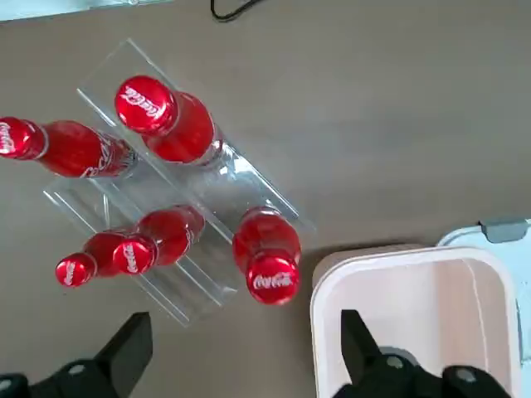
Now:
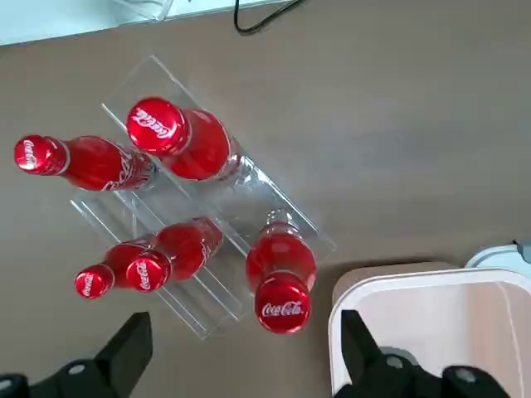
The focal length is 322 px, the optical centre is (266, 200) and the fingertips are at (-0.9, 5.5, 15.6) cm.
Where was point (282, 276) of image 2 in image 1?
[271, 252]
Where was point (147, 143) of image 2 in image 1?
[135, 122]
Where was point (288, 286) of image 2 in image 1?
[277, 260]
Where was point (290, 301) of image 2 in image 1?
[280, 272]
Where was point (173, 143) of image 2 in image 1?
[162, 122]
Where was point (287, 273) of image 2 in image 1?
[275, 249]
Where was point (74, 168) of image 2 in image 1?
[52, 153]
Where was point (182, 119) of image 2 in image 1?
[170, 98]
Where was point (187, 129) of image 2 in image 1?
[175, 109]
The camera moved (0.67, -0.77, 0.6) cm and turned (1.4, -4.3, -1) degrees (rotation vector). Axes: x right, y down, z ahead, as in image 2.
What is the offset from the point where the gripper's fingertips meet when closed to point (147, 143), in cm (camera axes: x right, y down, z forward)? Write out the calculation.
Match in image 1: (135, 122)
Lens distortion: small
Without the rotation = (135, 122) rotated by (-1.4, 4.3, 1) degrees = (164, 130)
Shift in x = 164 - 147 = 17 px
Pixels from centre = 164 - 266 = -102 px
Depth = (focal length * move right - pixels from centre * move ahead) / shift = (322 * 0.67 - (-102) * 0.6) / 17 = (215.74 - (-61.2)) / 17 = 276.94 / 17 = 16.3 cm
Right of the camera = (x - centre x) * depth / focal length = (147 - 266) * 16.3 / 322 = -6.0 cm
Down from the camera = (y - centre y) * depth / focal length = (143 - 200) * 16.3 / 322 = -2.9 cm
From the fingertips = (right, down, depth) - fingertips = (-6.0, -2.9, 16.3) - (-0.9, 5.5, 15.6) = (-5.1, -8.4, 0.7) cm
Between the fingers? no
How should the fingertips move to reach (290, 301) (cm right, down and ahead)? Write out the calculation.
Match in image 1: (280, 272)
Lens distortion: small
Without the rotation = (280, 272) rotated by (-1.4, 4.3, 1) degrees = (303, 281)
Shift in y = 281 - 301 = -20 px
Pixels from centre = 281 - 200 = 81 px
Depth = (focal length * move down - pixels from centre * move ahead) / shift = (322 * (-0.77) - 81 * 0.6) / (-20) = (-247.94 - 48.6) / (-20) = -296.54 / (-20) = 14.8 cm
Right of the camera = (x - centre x) * depth / focal length = (290 - 266) * 14.8 / 322 = 1.1 cm
Down from the camera = (y - centre y) * depth / focal length = (301 - 200) * 14.8 / 322 = 4.6 cm
From the fingertips = (right, down, depth) - fingertips = (1.1, 4.6, 14.8) - (-0.9, 5.5, 15.6) = (2.0, -0.9, -0.8) cm
Between the fingers? yes
